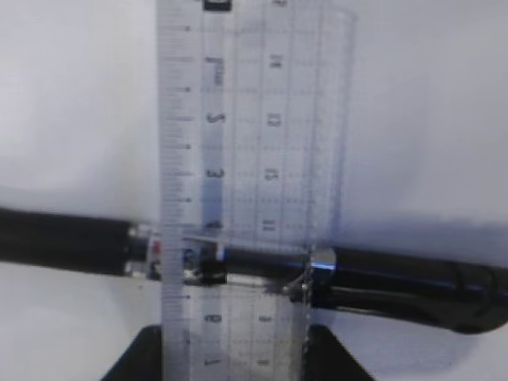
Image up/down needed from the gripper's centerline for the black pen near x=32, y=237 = Up.
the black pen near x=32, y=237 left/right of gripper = Left.
